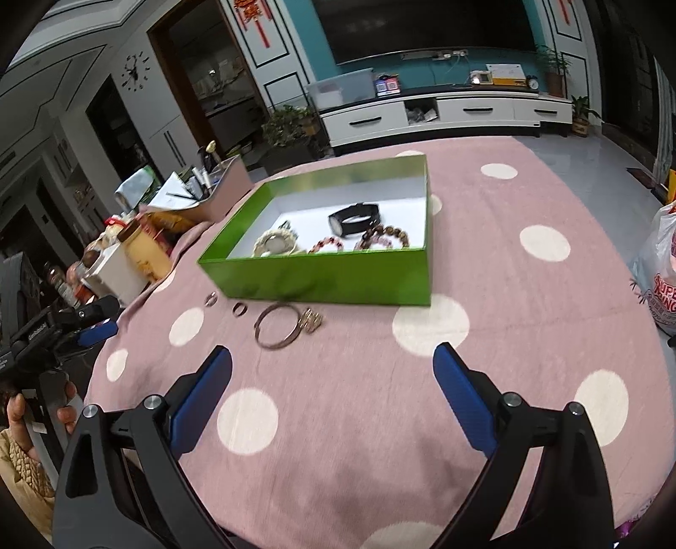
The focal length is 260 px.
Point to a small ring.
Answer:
(239, 308)

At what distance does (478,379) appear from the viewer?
79 mm

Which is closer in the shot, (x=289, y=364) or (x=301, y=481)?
(x=301, y=481)

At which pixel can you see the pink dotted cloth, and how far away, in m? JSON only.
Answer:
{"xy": [507, 338], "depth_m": 0.187}

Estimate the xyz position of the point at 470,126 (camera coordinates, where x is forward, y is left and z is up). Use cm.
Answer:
(145.6, -96.9, 105.9)

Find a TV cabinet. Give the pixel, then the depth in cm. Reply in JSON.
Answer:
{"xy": [444, 112], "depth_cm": 143.0}

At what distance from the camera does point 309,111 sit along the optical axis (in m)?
1.75

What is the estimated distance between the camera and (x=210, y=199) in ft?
1.73

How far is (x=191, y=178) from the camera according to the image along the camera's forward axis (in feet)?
1.79

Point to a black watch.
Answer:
(355, 220)

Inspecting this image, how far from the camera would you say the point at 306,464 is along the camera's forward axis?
16.7 centimetres

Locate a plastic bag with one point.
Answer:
(659, 270)

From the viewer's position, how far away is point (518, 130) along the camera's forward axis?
1.35 metres

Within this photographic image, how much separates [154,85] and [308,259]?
3034mm

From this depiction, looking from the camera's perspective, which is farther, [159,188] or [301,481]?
[159,188]

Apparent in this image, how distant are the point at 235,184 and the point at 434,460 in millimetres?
665

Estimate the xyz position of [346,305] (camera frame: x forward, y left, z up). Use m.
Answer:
(0.275, -0.013, -0.032)

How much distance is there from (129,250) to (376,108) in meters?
1.71

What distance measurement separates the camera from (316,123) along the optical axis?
1812 millimetres

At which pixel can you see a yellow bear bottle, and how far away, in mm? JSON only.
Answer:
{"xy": [146, 251], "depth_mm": 430}

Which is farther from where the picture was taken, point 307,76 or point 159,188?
point 307,76

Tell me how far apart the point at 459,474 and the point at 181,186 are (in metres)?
0.75

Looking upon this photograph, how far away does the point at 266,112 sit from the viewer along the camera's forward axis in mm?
1907
